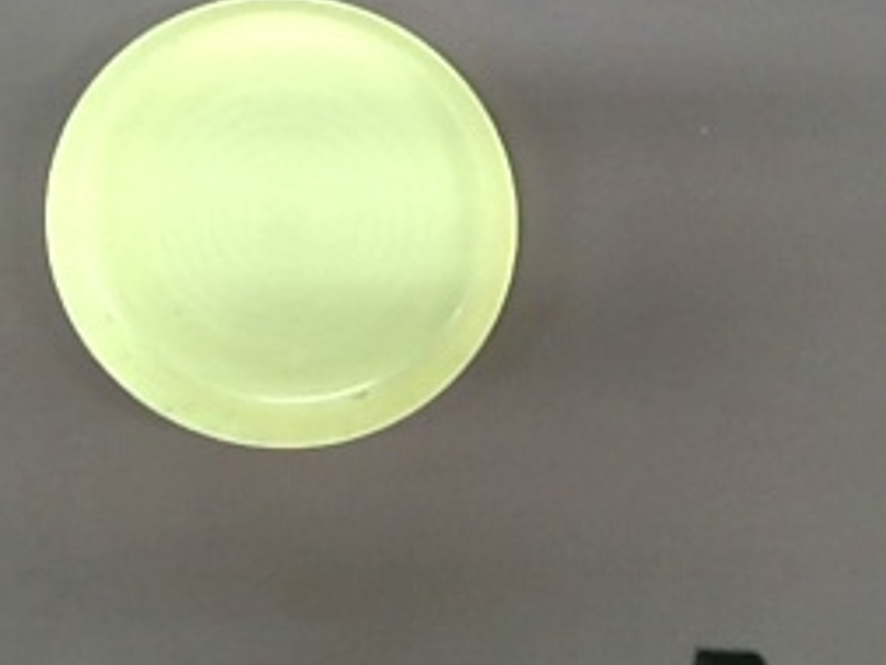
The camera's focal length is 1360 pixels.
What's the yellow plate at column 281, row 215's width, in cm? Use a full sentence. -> The true width of the yellow plate at column 281, row 215 is 18.2 cm.
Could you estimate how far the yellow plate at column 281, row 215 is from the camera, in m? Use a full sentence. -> The estimated depth of the yellow plate at column 281, row 215 from the camera is 0.540 m.
